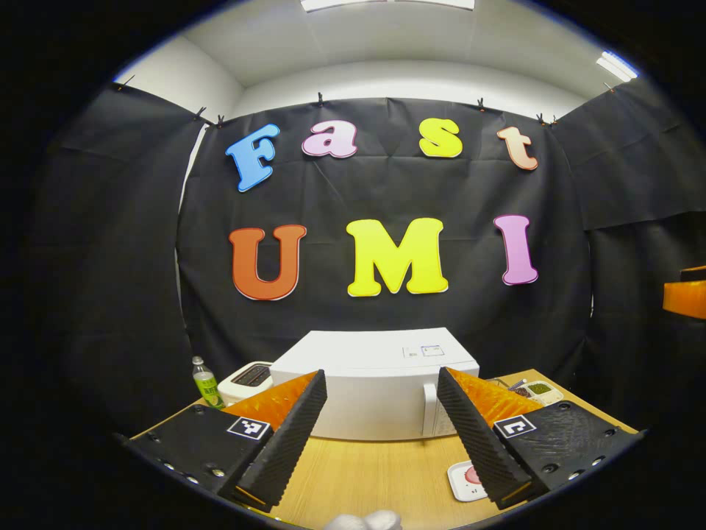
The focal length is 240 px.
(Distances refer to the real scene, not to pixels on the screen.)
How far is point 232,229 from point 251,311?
1.166 ft

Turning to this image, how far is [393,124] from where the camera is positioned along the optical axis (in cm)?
81.8

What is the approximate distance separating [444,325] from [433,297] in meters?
0.12

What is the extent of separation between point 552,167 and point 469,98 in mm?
579

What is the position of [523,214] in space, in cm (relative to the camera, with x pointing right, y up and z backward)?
(65.5, 23.1, -71.8)

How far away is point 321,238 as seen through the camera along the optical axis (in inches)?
32.13

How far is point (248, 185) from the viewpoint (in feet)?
2.74

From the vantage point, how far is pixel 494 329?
713mm

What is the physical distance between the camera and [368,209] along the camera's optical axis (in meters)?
0.81

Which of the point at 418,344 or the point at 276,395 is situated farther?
the point at 418,344

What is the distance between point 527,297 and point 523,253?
7.55 inches

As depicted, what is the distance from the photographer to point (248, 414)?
87 mm

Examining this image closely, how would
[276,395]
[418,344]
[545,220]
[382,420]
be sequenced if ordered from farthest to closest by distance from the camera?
[545,220]
[418,344]
[382,420]
[276,395]

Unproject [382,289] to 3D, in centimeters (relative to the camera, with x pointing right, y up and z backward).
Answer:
(10.0, -9.5, -78.7)

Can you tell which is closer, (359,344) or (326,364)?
(326,364)

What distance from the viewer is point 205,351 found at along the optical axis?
775 millimetres

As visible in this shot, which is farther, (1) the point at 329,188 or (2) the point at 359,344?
(1) the point at 329,188

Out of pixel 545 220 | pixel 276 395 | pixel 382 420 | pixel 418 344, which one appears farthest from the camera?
pixel 545 220

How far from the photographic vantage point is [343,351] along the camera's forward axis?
1.584 feet

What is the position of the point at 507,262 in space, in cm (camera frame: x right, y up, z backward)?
(55.8, 1.3, -72.0)

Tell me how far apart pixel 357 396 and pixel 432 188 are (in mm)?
791

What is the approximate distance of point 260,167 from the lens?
838mm

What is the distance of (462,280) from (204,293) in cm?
96.7
